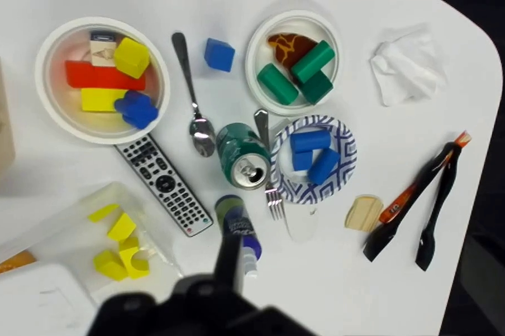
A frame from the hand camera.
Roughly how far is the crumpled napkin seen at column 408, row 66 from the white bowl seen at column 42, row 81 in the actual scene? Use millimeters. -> It comes to 504 millimeters.
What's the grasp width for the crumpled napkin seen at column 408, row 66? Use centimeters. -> Probably around 10.7 centimeters.
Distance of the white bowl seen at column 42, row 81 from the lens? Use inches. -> It's about 19.2 inches away.
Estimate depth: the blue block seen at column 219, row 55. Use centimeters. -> Around 54.7 centimeters.
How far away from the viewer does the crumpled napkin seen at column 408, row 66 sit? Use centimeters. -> Roughly 62.7 centimeters from the viewpoint.
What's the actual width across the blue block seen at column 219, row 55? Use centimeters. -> 3.9 centimeters
